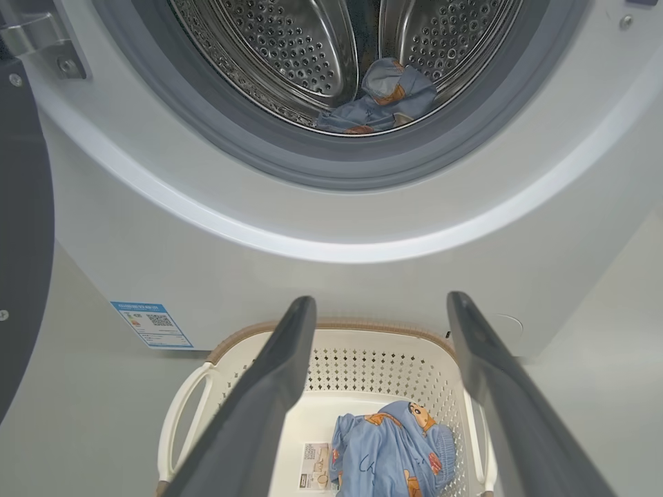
The spot at pixel (47, 62) closer than 20 cm to the lens?
No.
Can you tell how far the washing machine door at (9, 208) is from the camera? Report lengths in cm.
Depth: 23.7 cm.
Depth to the spot at pixel (149, 305), please. Report lengths in cm.
About 43.5 cm.
The spot at pixel (255, 128) or the spot at pixel (155, 314): which one is farther away from the camera?
I think the spot at pixel (155, 314).
The spot at pixel (572, 201) or the spot at pixel (468, 205), which one's closer?
The spot at pixel (572, 201) is nearer the lens.
Has the spot at pixel (80, 225) got more than 30 cm of space between it and the camera?
Yes.
What is the Euclidean distance between the washing machine door at (9, 208) and the spot at pixel (572, 201)? Report lengths in cm.
Best guess: 42.7 cm.
